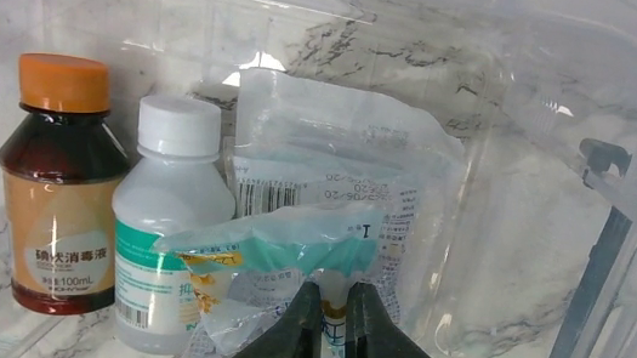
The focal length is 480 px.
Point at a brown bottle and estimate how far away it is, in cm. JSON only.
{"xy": [62, 162], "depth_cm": 17.3}
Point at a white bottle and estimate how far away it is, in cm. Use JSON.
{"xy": [176, 192], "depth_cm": 17.3}
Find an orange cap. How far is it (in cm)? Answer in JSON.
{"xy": [57, 83], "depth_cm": 16.6}
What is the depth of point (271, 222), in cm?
15.3
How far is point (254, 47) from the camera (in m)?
0.190
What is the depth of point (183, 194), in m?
0.174
